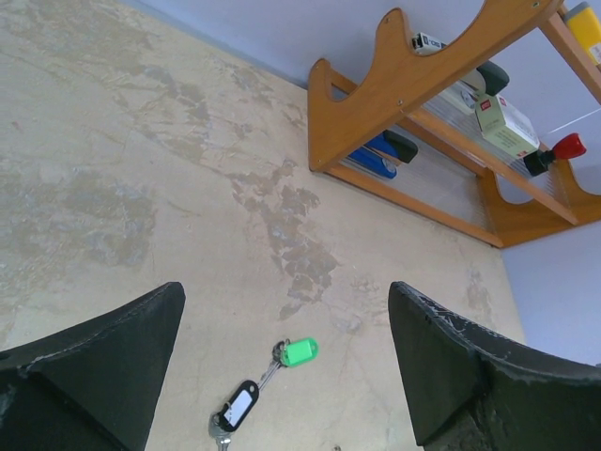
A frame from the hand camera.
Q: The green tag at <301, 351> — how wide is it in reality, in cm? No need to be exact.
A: ~2 cm
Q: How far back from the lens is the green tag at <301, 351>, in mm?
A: ~384 mm
